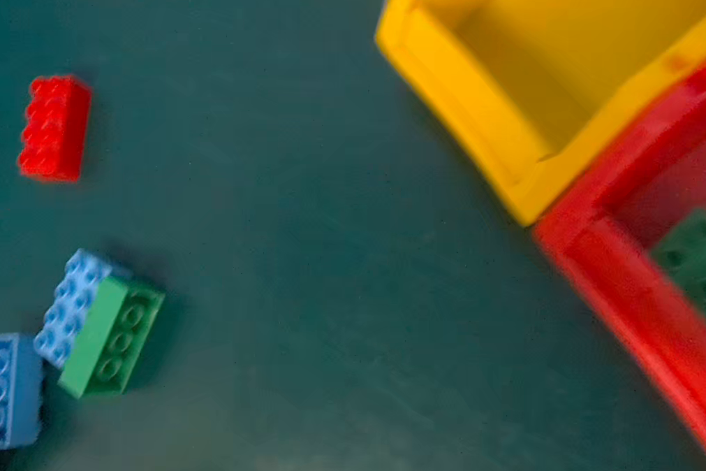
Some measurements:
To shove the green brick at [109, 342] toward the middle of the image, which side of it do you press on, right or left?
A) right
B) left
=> B
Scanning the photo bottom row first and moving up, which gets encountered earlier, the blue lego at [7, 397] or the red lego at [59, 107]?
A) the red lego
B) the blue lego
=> B
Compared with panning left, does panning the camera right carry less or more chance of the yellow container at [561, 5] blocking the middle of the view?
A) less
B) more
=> B
